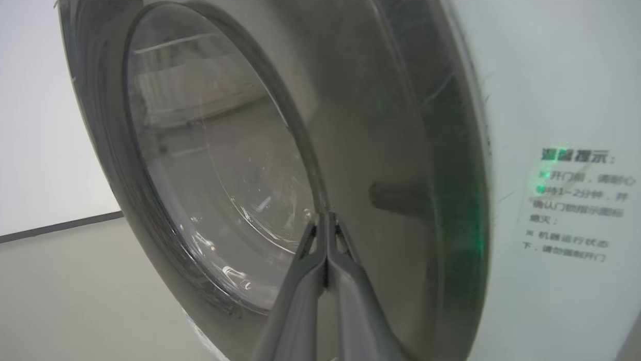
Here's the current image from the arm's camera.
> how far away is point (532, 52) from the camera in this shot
9.2 cm.
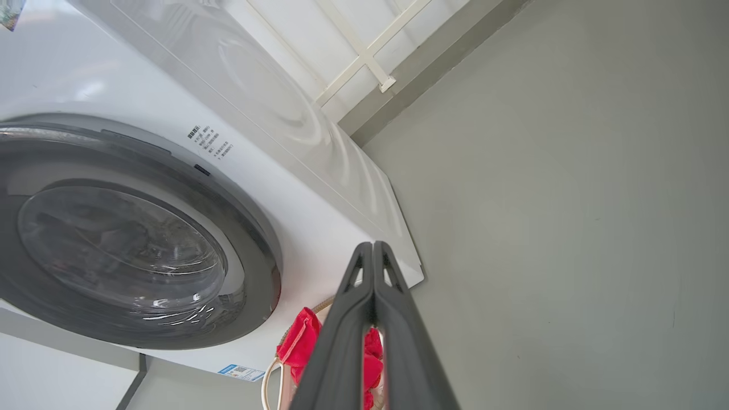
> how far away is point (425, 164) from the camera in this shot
86.1 cm.
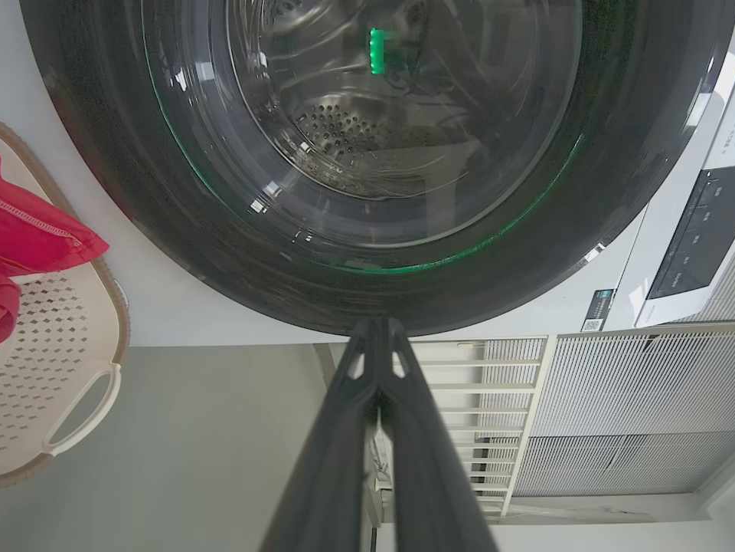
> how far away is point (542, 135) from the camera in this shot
30.4 cm.
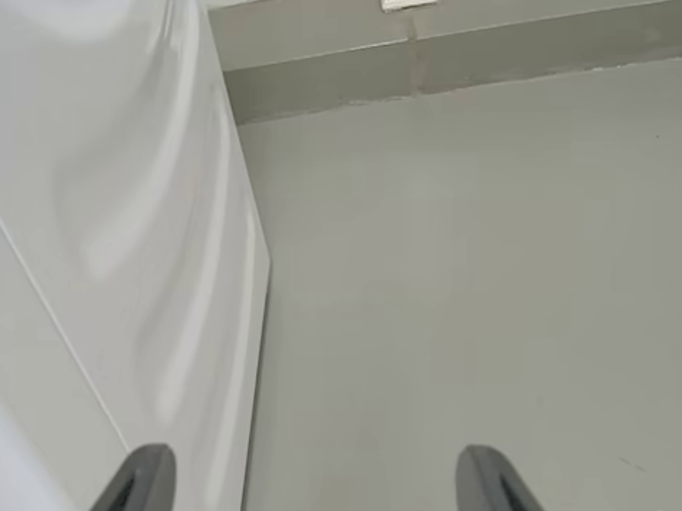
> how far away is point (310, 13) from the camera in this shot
105.0 cm.
